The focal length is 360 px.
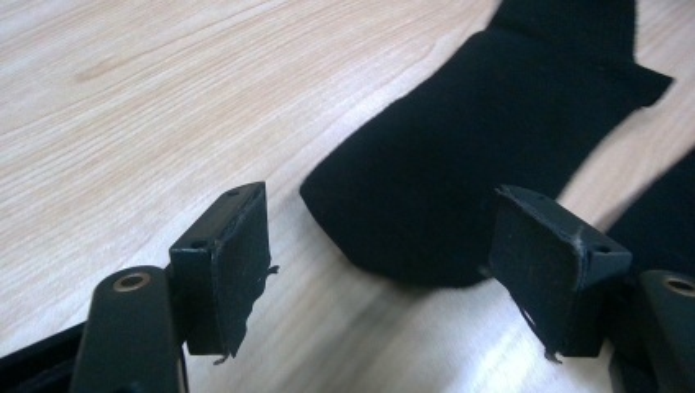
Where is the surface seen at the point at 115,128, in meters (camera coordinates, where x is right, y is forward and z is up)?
(-0.104, 0.158, 0.031)

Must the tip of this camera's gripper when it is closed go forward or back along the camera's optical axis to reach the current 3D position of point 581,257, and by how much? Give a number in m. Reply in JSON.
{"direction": "back", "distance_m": 0.046}

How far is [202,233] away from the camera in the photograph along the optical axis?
7.3cm

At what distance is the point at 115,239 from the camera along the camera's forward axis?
0.137 metres

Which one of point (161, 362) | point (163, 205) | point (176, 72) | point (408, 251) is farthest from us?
point (176, 72)

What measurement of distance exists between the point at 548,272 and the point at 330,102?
0.402ft

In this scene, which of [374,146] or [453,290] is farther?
[374,146]

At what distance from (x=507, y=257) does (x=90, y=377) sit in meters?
0.087

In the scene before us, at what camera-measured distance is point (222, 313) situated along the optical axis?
7.1cm

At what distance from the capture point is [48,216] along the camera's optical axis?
0.457 ft

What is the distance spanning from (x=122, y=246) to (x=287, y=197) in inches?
2.58

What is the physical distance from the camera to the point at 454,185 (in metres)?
0.140

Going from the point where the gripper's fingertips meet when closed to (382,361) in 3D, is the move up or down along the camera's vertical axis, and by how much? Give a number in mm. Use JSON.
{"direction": "down", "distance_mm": 49}

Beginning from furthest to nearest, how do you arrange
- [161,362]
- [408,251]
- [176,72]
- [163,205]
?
[176,72] > [163,205] > [408,251] > [161,362]

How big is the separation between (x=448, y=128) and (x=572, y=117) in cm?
6.3

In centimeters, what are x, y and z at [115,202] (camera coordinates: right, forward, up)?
(-9.4, 14.3, -0.2)

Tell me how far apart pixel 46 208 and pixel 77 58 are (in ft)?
0.268

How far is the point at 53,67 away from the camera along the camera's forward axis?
0.560 ft

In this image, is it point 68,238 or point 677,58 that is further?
point 677,58

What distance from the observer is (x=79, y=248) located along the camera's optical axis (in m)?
0.135

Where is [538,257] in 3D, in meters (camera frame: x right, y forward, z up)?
(0.042, 0.079, -0.014)

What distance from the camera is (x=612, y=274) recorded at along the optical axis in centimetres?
6.7

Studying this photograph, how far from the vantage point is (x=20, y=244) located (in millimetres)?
134

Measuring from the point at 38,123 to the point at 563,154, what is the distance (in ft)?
0.774

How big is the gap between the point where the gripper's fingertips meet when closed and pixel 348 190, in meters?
0.022

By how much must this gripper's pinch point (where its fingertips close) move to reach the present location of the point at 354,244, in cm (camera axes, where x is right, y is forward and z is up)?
(-0.7, 1.3, -1.0)

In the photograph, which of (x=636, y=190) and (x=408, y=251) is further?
(x=636, y=190)
